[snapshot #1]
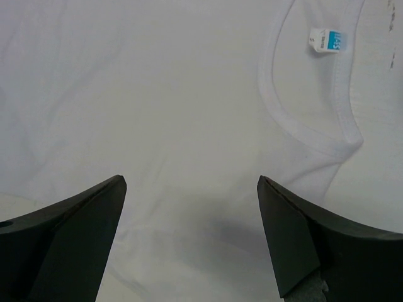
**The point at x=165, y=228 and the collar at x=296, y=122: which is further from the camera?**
the point at x=165, y=228

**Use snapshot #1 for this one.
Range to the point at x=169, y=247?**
27.4 cm

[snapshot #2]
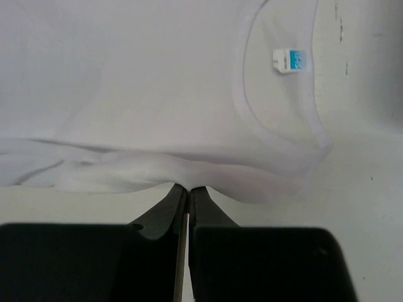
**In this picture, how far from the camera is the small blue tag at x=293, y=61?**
24.6 cm

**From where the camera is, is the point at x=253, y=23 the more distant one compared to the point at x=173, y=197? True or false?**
true

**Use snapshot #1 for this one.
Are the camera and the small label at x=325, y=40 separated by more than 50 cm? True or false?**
false

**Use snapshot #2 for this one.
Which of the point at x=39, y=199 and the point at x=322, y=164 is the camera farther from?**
the point at x=39, y=199

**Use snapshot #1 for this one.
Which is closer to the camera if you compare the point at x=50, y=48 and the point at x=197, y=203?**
the point at x=197, y=203

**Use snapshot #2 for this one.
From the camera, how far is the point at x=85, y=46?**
28.8 cm

